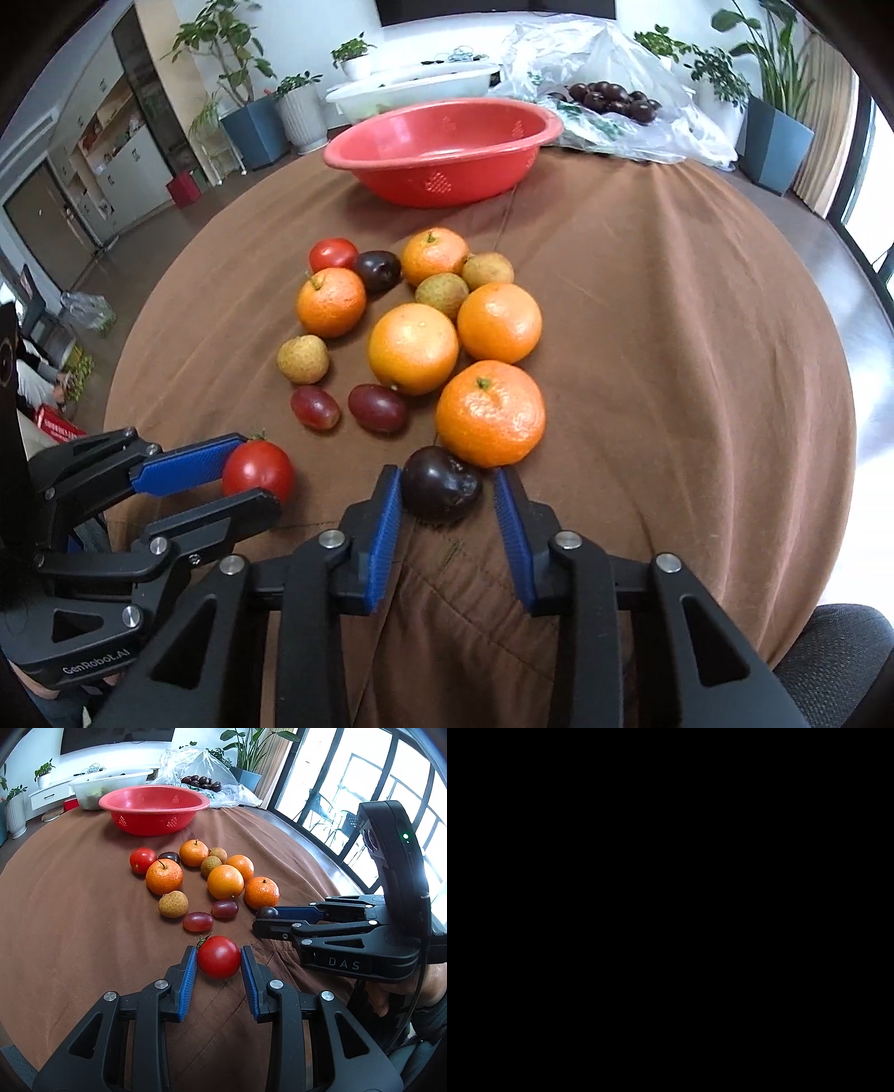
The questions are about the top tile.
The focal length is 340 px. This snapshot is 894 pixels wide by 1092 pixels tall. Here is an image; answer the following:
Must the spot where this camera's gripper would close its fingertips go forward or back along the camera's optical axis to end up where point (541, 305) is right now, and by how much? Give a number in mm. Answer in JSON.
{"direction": "forward", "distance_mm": 30}

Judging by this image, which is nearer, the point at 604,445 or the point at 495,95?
the point at 604,445

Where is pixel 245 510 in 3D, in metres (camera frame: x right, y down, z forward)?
(-0.062, 0.037, 0.086)

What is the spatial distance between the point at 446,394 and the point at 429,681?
0.332 feet

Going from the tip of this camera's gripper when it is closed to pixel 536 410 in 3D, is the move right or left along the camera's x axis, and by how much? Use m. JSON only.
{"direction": "right", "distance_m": 0.027}

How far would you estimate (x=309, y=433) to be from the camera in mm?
140

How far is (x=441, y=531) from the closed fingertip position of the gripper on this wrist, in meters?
0.022

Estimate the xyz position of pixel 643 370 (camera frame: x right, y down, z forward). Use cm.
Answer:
(8.4, -0.7, 13.2)

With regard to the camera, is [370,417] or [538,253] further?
[538,253]

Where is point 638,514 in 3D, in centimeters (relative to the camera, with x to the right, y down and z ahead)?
(6.8, 4.5, 10.3)

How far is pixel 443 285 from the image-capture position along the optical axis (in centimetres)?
14.4

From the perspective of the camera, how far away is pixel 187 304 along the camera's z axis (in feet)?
0.711

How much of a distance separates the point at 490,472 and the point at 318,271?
0.124m

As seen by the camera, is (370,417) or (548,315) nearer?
(370,417)

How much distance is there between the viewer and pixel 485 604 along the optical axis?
0.319 feet

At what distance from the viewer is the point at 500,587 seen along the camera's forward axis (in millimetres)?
100

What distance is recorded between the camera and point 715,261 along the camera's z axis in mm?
161

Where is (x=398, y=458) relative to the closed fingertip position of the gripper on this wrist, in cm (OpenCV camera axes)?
(-2.0, -0.9, 0.1)

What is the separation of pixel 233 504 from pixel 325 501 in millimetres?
44

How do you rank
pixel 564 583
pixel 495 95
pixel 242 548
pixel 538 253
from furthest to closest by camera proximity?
1. pixel 495 95
2. pixel 538 253
3. pixel 242 548
4. pixel 564 583

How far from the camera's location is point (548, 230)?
0.190 metres

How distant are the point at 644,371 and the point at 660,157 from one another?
24.4 cm

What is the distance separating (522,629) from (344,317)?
0.482 ft

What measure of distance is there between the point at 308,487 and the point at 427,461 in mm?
57

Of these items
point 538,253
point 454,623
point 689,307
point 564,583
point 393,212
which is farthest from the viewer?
point 393,212

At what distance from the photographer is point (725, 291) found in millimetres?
147

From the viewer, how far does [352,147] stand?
0.718 ft
